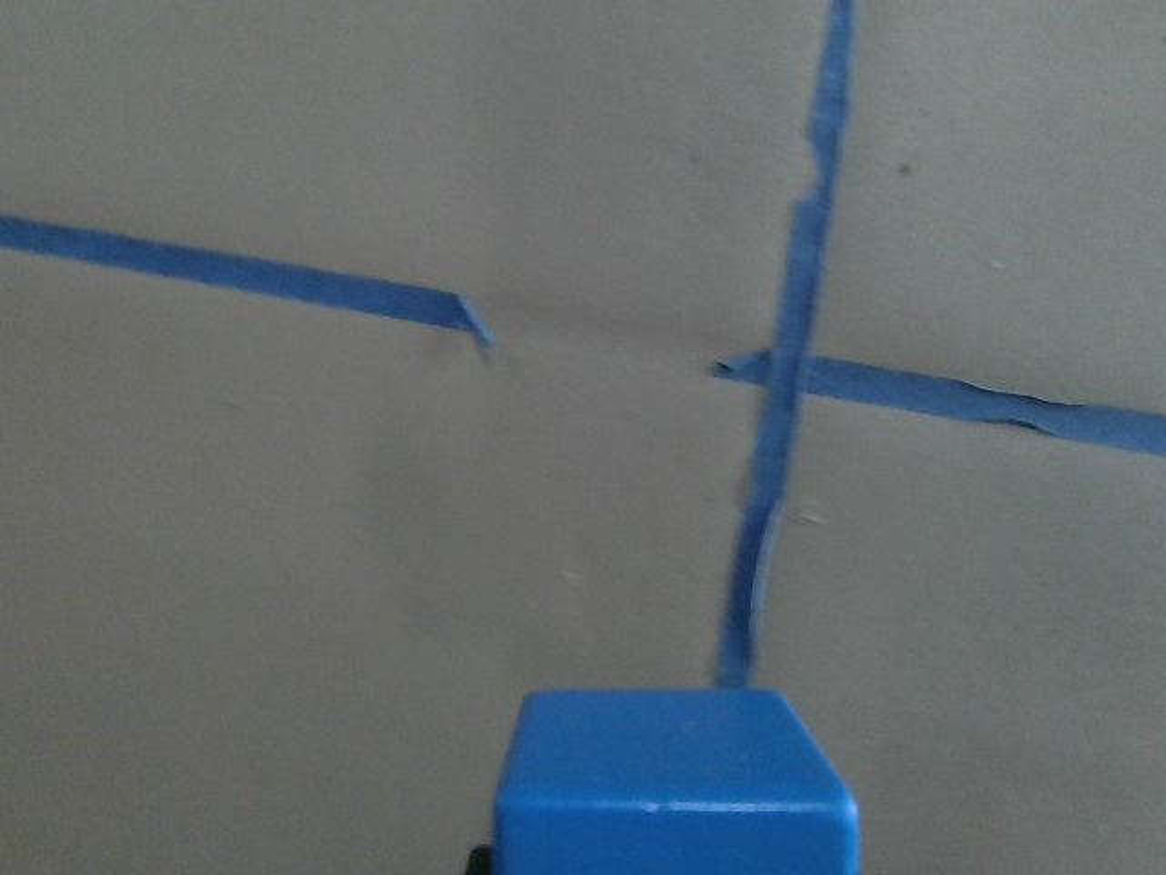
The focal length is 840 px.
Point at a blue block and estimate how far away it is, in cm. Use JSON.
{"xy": [625, 782], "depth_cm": 11.0}
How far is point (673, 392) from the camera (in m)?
0.227
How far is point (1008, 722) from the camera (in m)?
0.209
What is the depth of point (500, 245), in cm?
23.8
